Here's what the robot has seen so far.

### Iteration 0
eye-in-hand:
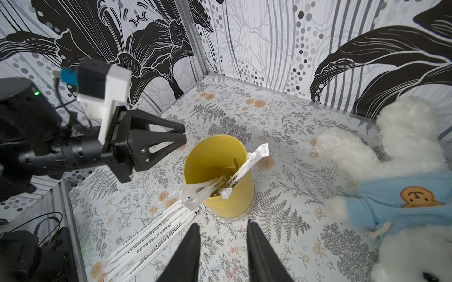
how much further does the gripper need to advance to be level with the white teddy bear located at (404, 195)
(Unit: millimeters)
114
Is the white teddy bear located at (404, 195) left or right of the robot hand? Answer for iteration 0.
right

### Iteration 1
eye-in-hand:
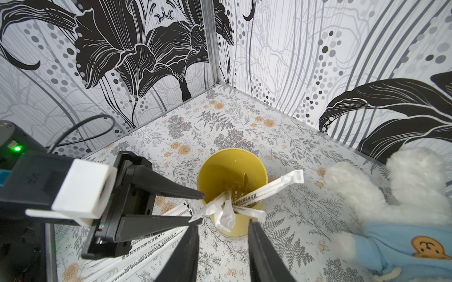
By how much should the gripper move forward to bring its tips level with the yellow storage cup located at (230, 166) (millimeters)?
205
